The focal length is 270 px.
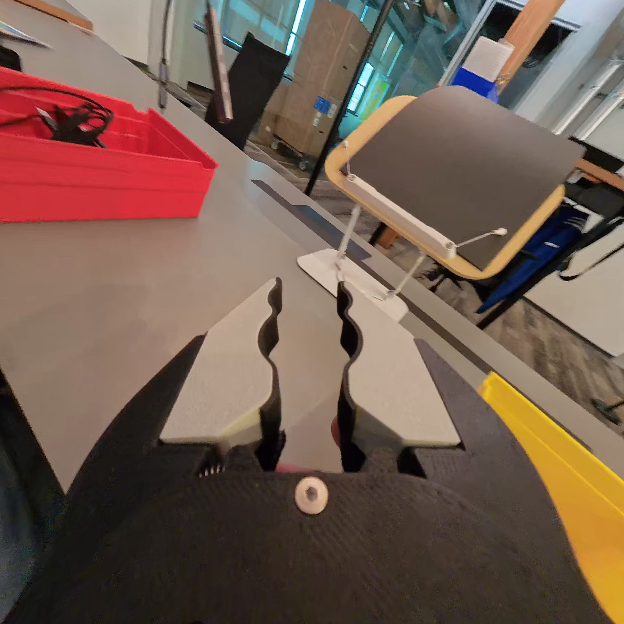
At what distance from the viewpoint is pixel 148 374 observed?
259 millimetres

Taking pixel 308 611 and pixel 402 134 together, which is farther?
pixel 402 134

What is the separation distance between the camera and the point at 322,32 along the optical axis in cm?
310.0

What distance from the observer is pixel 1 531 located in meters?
0.186

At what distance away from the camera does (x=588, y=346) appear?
368.2cm

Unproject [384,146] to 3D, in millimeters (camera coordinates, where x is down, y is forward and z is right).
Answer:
(-288, 470, 126)

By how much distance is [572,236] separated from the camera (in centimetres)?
159.7

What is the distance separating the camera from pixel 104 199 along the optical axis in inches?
14.16

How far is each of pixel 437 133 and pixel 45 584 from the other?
618 millimetres

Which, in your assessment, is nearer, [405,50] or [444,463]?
[444,463]

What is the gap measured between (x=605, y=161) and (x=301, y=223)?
150.2 cm

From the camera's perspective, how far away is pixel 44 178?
11.78 inches

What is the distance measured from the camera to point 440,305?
0.695m

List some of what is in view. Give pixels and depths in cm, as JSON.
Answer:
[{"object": "hub", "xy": [219, 69], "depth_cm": 31.4}, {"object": "yellow bin", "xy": [564, 475], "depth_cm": 31.1}, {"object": "red bin", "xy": [91, 181], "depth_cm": 33.3}]

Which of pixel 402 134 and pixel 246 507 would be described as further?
pixel 402 134

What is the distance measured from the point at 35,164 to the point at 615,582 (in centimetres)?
72.3

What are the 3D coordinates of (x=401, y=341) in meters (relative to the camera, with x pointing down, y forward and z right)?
(0.010, 0.093, 0.030)

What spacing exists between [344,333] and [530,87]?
177.83 inches
